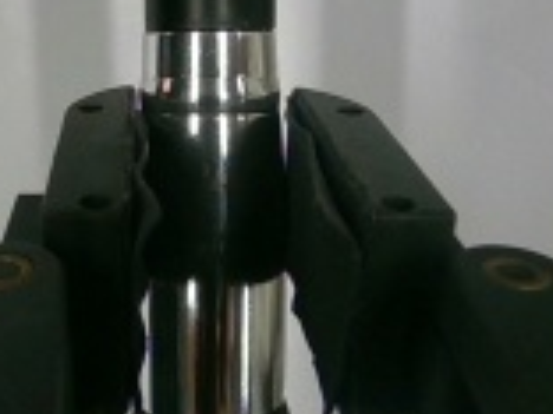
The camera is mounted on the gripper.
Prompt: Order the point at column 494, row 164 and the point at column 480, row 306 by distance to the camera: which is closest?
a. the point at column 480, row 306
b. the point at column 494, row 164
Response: a.

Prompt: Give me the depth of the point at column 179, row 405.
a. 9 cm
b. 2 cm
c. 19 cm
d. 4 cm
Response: a.

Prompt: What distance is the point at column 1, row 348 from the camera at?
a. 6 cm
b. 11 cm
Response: a.

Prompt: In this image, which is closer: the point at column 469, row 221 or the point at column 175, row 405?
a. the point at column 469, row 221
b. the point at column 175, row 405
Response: b.

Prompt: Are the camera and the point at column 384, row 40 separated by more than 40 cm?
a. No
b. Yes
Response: a.

